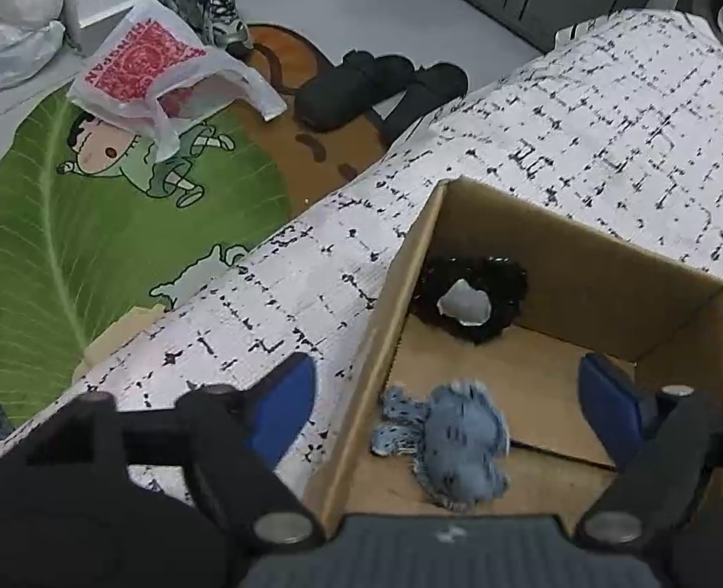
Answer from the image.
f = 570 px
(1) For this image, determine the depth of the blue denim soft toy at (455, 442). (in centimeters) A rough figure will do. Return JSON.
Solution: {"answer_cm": 26}
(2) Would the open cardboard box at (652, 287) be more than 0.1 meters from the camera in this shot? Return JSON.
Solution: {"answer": true}
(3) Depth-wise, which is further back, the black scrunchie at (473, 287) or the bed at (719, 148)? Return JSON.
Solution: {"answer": "bed"}
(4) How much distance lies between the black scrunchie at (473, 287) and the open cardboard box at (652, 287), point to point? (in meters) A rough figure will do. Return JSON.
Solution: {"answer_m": 0.09}
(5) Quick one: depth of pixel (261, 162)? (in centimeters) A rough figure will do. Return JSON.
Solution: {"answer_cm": 94}
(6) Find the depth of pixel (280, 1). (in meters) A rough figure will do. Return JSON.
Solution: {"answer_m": 1.22}
